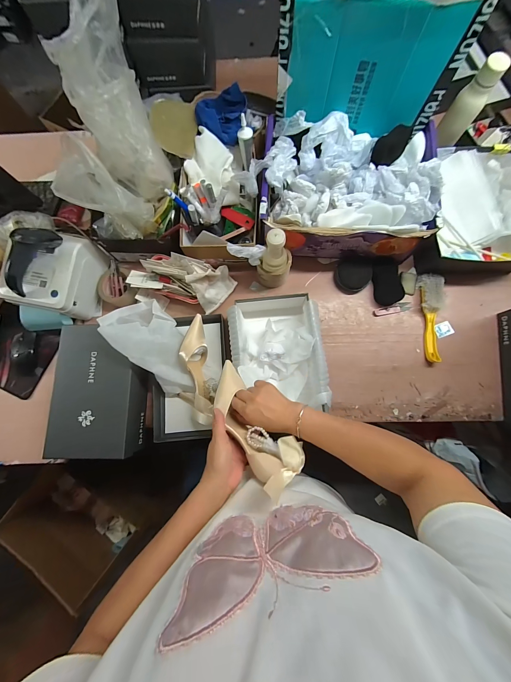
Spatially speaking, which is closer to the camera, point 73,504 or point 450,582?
point 450,582

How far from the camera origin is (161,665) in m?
0.176

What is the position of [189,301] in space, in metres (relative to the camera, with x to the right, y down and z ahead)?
(-0.169, -0.102, 0.645)

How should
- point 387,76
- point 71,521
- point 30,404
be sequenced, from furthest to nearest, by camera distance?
point 71,521
point 30,404
point 387,76

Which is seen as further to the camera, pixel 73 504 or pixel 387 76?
pixel 73 504

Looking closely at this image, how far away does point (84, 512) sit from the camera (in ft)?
3.688

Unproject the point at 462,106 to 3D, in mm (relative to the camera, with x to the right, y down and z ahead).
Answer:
(485, -549, 590)

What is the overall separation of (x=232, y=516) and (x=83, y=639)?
191 mm

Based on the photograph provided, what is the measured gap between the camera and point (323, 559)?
8.60 inches

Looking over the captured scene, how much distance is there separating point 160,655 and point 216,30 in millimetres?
2907

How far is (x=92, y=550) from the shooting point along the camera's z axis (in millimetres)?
1124

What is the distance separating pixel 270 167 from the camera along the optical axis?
56.5 centimetres

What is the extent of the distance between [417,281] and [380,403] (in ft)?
1.112

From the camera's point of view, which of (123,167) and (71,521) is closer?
(123,167)

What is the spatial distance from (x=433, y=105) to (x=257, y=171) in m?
0.406

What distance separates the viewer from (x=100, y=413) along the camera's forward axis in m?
0.558

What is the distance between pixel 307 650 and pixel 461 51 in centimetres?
87.8

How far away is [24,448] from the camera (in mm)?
640

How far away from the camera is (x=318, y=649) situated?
16.5 cm

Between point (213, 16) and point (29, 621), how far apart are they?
3410 mm

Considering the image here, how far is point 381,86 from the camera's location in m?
0.524

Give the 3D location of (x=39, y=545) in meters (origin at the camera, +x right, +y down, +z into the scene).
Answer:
(-0.837, 0.791, 0.977)

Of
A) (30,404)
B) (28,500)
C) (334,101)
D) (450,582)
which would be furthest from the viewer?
(28,500)
